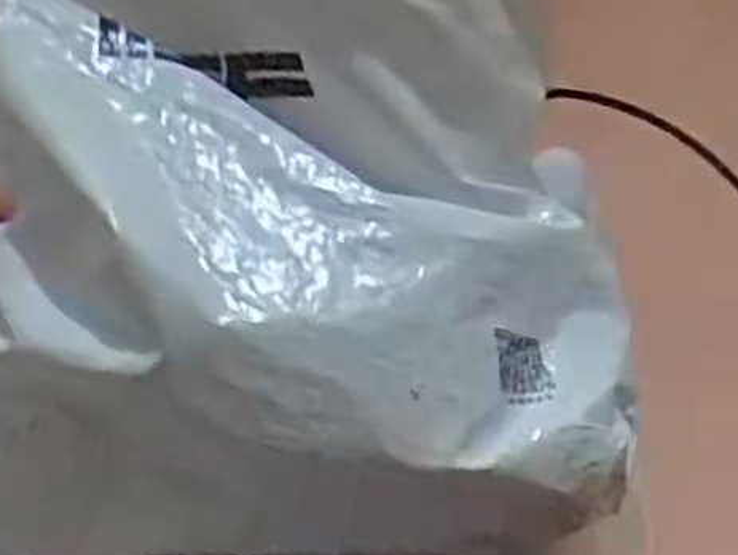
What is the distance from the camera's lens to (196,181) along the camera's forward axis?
0.415m

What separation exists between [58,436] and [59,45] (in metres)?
0.157

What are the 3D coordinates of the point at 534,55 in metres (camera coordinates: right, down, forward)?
(0.085, -0.111, 0.525)

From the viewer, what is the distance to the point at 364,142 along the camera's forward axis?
47.6 cm

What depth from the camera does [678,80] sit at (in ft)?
1.648

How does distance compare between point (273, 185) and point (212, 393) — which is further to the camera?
point (273, 185)

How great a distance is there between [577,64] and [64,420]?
0.309m

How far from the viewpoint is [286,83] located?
0.470 metres

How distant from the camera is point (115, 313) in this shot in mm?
387

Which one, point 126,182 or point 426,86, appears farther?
point 426,86

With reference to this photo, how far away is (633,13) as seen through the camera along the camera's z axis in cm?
45.2

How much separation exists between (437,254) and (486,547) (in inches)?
4.62

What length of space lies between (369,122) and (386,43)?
43 mm

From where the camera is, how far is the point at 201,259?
39.0 centimetres

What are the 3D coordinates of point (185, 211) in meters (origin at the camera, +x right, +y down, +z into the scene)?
(-0.065, -0.023, 0.402)

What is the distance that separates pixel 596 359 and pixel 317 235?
12.8 centimetres

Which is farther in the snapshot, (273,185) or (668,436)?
(668,436)

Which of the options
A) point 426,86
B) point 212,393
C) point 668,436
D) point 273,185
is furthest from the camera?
point 668,436

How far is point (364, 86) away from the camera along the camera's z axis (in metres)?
0.462

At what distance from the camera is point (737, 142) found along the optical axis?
56.8cm

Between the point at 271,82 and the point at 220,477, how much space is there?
0.589ft

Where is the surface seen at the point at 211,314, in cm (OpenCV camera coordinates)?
(-5.4, 1.4, 37.8)

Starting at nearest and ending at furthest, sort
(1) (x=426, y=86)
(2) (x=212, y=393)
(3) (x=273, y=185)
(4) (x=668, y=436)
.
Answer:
(2) (x=212, y=393), (3) (x=273, y=185), (1) (x=426, y=86), (4) (x=668, y=436)
